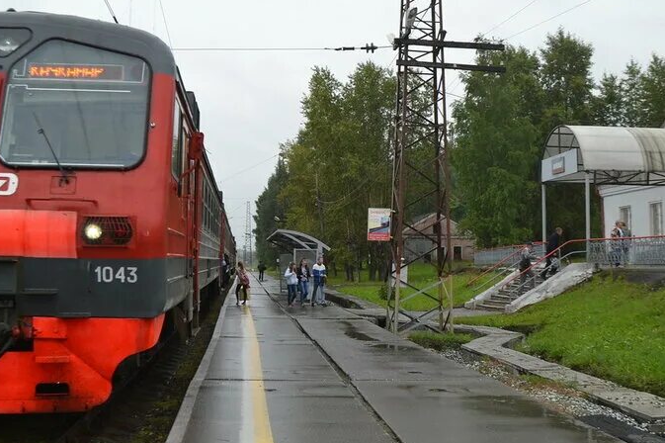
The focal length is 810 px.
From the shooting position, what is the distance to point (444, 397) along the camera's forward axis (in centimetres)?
925

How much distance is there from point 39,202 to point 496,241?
164ft

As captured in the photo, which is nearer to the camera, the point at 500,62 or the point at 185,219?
the point at 185,219

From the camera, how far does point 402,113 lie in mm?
17004

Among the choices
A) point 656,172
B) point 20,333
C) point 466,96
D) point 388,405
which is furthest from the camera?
point 466,96

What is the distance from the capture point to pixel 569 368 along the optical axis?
1164cm

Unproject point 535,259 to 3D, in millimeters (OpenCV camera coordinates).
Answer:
(6651, 1242, 26708)

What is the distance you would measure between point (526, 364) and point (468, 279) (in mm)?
23780

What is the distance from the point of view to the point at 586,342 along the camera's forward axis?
530 inches

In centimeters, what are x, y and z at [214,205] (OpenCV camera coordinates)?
(-304, -43, 2100)

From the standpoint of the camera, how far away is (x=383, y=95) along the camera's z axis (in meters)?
56.6

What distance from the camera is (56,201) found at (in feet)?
21.7

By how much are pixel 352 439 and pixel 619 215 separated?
1044 inches

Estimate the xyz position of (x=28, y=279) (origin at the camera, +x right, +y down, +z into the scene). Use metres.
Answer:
(-2.36, 0.45, 6.34)

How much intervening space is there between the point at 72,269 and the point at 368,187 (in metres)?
48.8

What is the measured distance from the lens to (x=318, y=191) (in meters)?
55.0

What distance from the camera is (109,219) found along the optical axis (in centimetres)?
656

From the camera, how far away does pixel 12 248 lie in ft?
20.7

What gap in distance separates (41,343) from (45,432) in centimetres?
152

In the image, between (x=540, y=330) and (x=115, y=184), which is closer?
(x=115, y=184)

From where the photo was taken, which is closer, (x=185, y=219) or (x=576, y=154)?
(x=185, y=219)

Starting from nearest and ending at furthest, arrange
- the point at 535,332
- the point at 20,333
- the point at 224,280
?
the point at 20,333 < the point at 535,332 < the point at 224,280

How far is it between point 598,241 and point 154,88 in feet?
59.6
